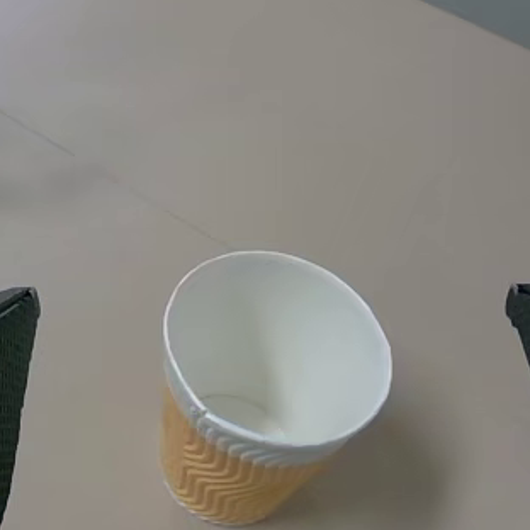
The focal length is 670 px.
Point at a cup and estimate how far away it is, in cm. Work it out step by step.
Pixel: (276, 349)
Endpoints: (273, 510), (280, 253)
Size in pixels = √((280 − 273)² + (510 − 253)²) = 257 px
Actual size ≈ 9.2 cm
Depth = focal length × actual size ÷ size in pixels = 670 × 9.2 ÷ 257 = 24.0 cm
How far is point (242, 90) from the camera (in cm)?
46.5
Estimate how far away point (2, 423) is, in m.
0.086
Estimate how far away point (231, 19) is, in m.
0.530
